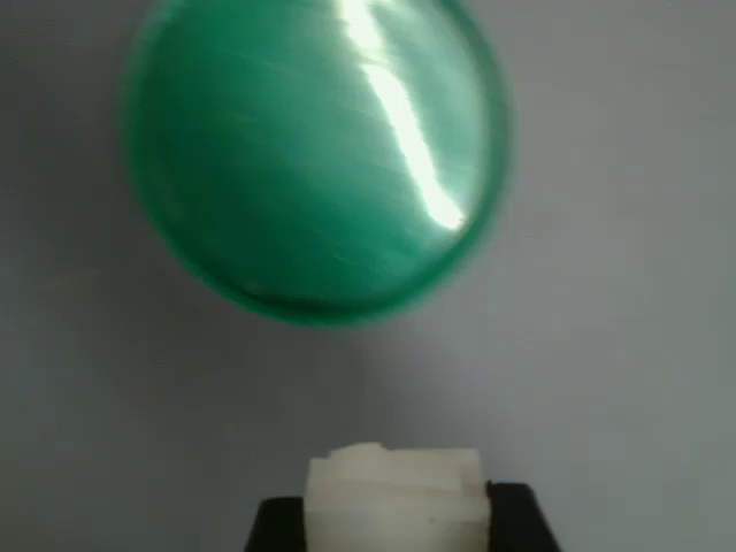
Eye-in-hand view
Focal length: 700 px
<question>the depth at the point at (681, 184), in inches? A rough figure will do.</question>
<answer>7</answer>
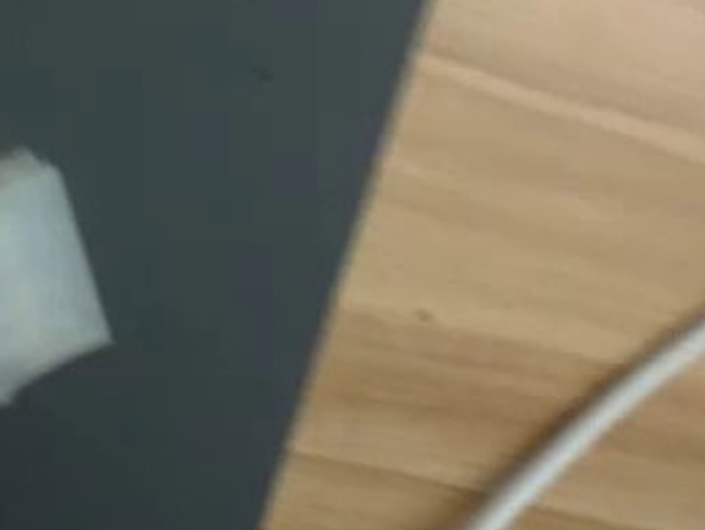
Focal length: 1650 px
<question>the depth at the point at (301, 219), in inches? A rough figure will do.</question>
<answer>10</answer>
